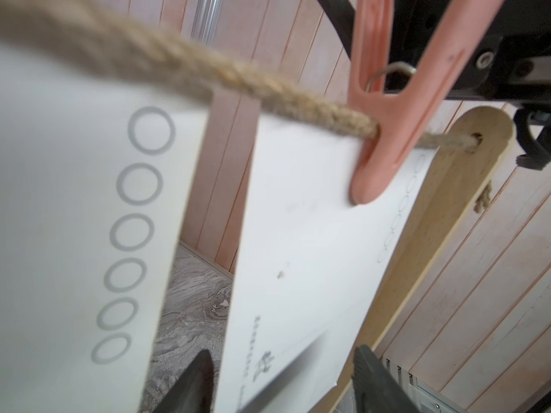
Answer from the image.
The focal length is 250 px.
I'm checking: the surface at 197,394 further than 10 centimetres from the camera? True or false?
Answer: false
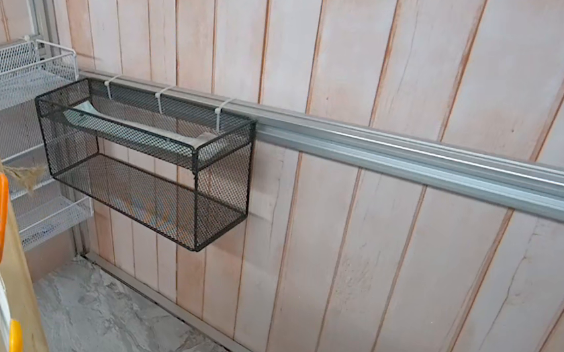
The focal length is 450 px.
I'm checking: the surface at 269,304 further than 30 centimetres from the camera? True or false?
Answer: true
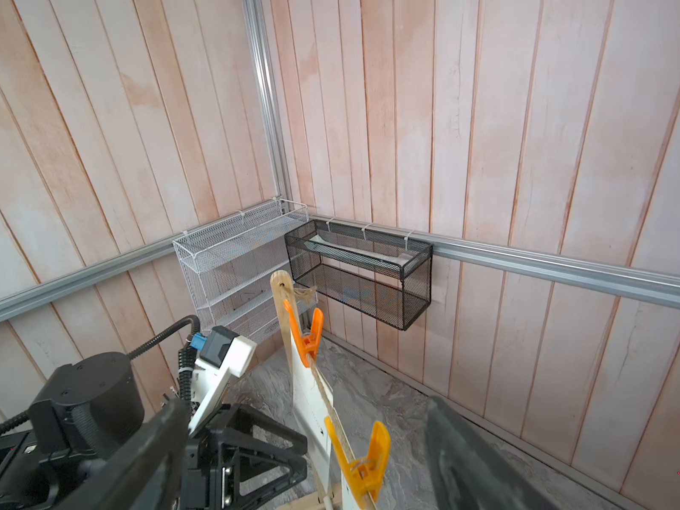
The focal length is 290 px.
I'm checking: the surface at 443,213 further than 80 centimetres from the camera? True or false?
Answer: false
